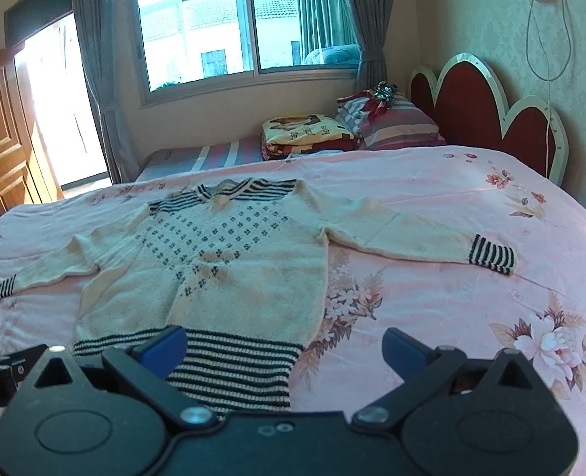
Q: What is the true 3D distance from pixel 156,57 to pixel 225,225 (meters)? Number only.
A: 2.05
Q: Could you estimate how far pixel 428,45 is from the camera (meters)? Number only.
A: 1.68
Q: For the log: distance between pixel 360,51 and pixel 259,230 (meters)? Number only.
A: 1.95
